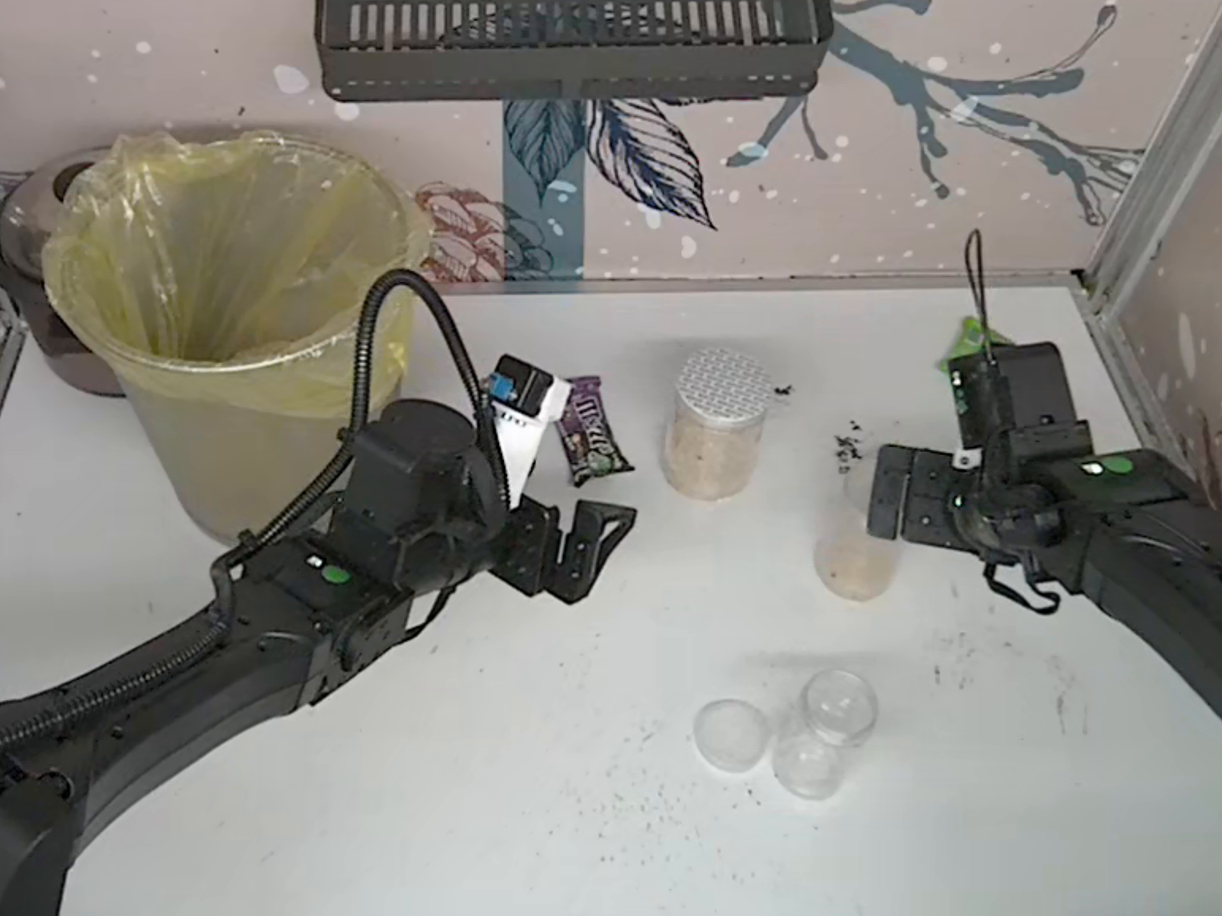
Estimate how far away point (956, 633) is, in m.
0.975
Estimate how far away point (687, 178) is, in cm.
119.1
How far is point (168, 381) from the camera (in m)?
0.819
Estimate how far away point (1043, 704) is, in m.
0.932
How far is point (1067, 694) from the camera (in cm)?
93.5
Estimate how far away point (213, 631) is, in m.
0.568
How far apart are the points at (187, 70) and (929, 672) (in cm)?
85.3
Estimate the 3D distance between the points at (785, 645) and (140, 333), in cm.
60.4
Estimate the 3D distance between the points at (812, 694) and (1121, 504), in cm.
29.2
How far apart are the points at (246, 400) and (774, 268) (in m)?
0.666
